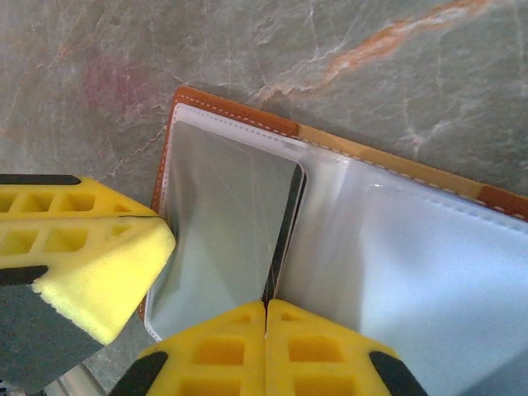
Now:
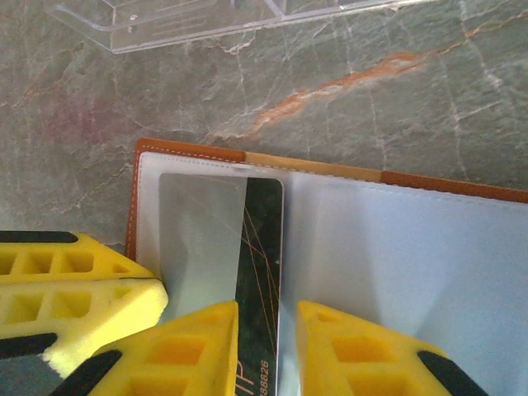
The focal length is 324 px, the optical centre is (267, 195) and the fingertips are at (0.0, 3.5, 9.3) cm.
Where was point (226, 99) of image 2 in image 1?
[289, 41]
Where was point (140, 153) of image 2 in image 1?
[175, 104]
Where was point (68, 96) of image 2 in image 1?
[102, 52]
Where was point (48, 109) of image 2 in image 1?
[82, 67]
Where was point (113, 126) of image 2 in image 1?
[150, 83]
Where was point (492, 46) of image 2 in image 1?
out of view
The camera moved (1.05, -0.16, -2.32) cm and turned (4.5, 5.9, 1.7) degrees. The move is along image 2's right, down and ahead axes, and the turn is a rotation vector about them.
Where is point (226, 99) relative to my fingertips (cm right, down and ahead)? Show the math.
Match in image 1: (289, 41)
Lens distortion: small
Without the rotation = (289, 41) rotated by (-4.5, -5.9, -1.7) degrees = (251, 71)
Disparity in y = 71 - 99 = -28 px
Pixels from centre = 71 - 195 = -124 px
Depth = (focal length × move down - pixels from centre × move ahead) / disparity = (324 × (-0.16) - (-124) × (-2.32)) / (-28) = (-51.84 - 287.68) / (-28) = -339.52 / (-28) = 12.1 cm
Right of the camera = (x - centre x) × depth / focal length = (226 - 267) × 12.1 / 324 = -1.5 cm
Down from the camera = (y - centre y) × depth / focal length = (99 - 195) × 12.1 / 324 = -3.6 cm
Offset = (right, down, depth) - fingertips = (-1.5, -3.6, 12.1) - (0.0, 3.5, 9.3) = (-1.5, -7.1, 2.8) cm
Between the fingers? no
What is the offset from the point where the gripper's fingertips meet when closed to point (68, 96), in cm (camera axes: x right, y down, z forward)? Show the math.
Match in image 1: (102, 52)
Lens distortion: small
Without the rotation = (102, 52) rotated by (-4.5, -5.9, -1.7) degrees = (60, 79)
Disparity in y = 79 - 96 = -17 px
Pixels from centre = 79 - 195 = -116 px
Depth = (focal length × move down - pixels from centre × move ahead) / disparity = (324 × (-0.16) - (-116) × (-2.32)) / (-17) = (-51.84 - 269.12) / (-17) = -320.96 / (-17) = 18.9 cm
Right of the camera = (x - centre x) × depth / focal length = (68 - 267) × 18.9 / 324 = -11.6 cm
Down from the camera = (y - centre y) × depth / focal length = (96 - 195) × 18.9 / 324 = -5.8 cm
Offset = (right, down, depth) - fingertips = (-11.6, -5.8, 18.9) - (0.0, 3.5, 9.3) = (-11.6, -9.3, 9.6) cm
Between the fingers? no
